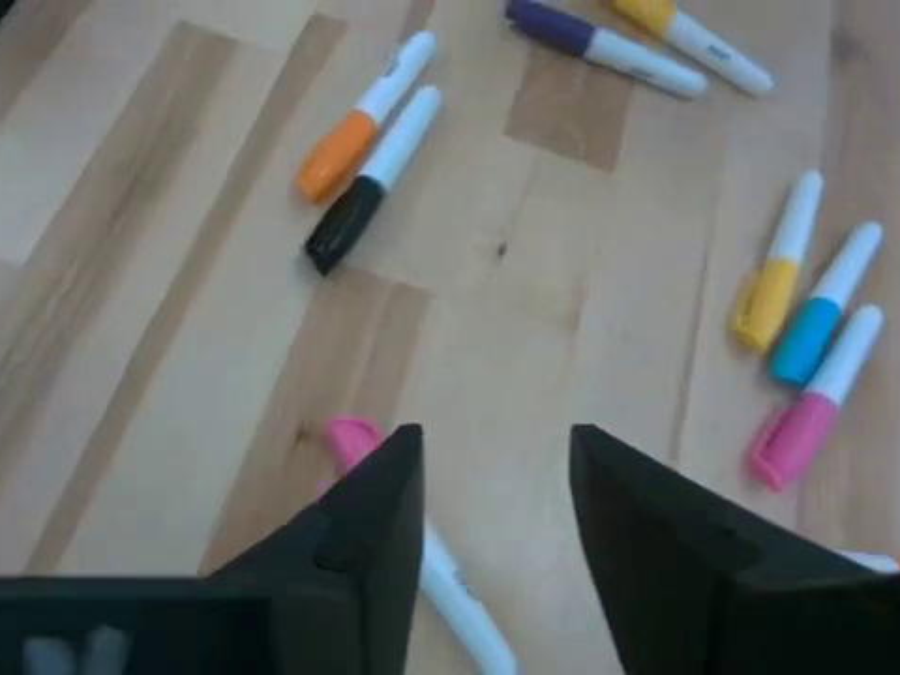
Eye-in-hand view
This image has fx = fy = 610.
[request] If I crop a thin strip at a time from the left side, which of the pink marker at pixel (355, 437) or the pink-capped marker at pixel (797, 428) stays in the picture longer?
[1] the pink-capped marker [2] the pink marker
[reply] [1]
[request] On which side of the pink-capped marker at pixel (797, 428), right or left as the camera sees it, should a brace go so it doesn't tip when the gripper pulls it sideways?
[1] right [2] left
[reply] [2]
